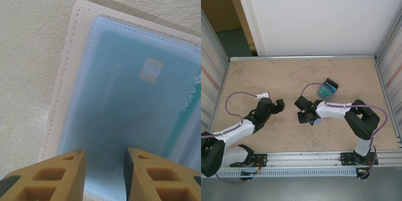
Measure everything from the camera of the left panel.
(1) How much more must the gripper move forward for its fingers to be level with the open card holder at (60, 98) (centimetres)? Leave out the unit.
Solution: 2.0
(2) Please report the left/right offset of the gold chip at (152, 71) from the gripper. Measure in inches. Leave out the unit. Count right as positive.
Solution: 0.9
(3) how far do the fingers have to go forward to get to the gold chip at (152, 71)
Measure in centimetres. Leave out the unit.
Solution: 1.4
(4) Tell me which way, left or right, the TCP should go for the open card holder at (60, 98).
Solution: left
